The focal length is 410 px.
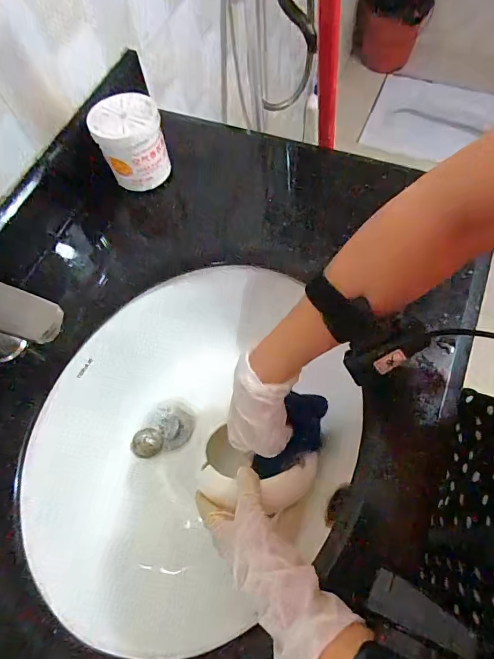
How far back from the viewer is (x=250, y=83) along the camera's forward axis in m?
0.893

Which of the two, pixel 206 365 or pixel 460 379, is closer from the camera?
pixel 460 379

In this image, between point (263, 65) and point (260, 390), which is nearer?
point (260, 390)

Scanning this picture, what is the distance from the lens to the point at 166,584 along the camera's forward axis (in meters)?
0.402

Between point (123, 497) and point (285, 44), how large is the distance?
888 mm

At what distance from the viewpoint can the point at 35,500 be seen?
1.334 ft

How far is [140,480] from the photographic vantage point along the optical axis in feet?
1.650

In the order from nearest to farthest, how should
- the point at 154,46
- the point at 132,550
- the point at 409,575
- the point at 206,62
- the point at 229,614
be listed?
the point at 409,575 → the point at 229,614 → the point at 132,550 → the point at 154,46 → the point at 206,62

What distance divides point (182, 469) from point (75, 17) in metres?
0.540

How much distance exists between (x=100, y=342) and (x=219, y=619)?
0.315 m

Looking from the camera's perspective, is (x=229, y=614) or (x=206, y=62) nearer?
(x=229, y=614)

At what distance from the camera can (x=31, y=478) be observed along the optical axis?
16.39 inches

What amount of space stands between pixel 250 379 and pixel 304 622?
18.2 centimetres

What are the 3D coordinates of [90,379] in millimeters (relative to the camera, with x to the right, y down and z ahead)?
(-181, 59, 482)

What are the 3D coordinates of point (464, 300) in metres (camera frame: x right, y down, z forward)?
(0.228, -0.030, 0.428)

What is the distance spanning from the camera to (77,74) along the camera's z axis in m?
0.512

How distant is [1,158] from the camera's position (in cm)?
44.1

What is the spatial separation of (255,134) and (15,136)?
291 millimetres

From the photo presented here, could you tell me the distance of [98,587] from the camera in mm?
378

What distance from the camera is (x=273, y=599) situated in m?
0.278

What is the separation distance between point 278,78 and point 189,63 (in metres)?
0.250

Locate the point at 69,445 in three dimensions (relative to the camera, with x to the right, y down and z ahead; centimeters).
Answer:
(-19.8, 13.1, 46.0)

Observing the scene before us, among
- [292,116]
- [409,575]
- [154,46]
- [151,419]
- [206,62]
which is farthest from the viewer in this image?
[292,116]
